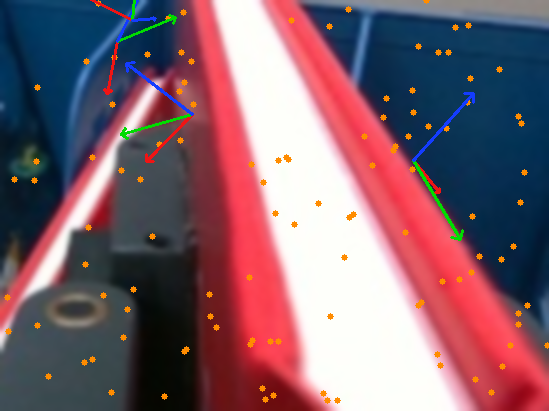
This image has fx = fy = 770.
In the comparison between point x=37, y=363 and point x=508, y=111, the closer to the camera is point x=37, y=363.
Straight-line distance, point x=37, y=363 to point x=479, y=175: 10.6 inches.
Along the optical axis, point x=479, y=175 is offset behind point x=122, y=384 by 9.9 inches.
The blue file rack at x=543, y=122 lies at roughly 11.8 inches from the camera.
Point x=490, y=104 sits 11.7 inches from the camera.
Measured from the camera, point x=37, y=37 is 12.3 inches away.
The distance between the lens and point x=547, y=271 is 12.7 inches.
